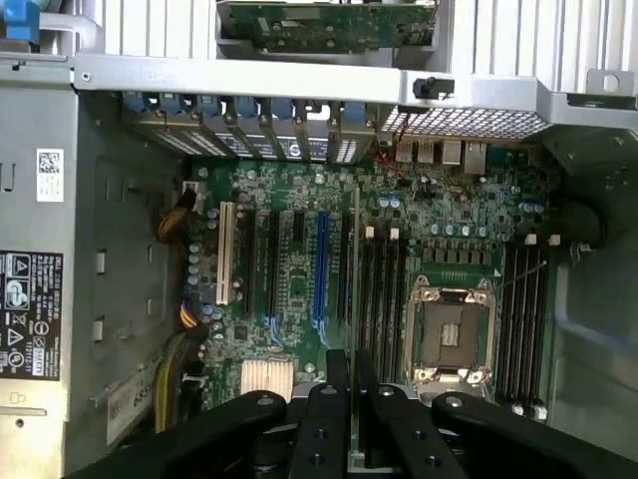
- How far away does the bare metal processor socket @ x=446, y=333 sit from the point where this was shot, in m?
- 0.341 metres
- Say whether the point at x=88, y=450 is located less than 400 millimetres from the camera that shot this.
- Yes
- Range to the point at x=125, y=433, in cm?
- 25.9 centimetres
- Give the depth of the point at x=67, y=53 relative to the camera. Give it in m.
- 0.210 metres
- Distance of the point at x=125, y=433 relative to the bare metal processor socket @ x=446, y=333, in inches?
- 10.2 inches
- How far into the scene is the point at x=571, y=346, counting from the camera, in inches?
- 12.8 inches
